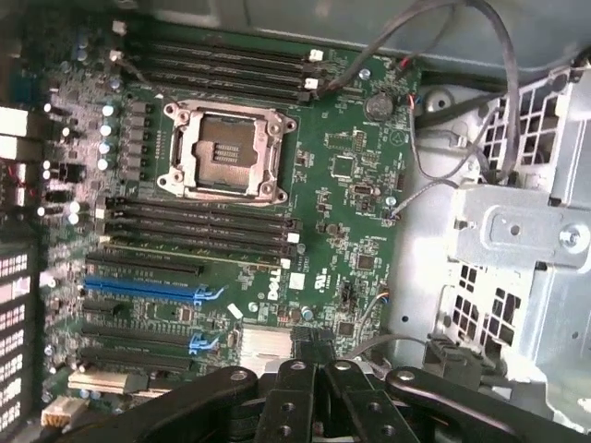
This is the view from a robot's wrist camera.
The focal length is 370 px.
1. is the motherboard located at (220, 196) thinner than 5 inches across
True or false?
False
2. What's the distance between the motherboard located at (220, 196) and the processor socket located at (226, 145) (inches)?
Roughly 1.6 inches
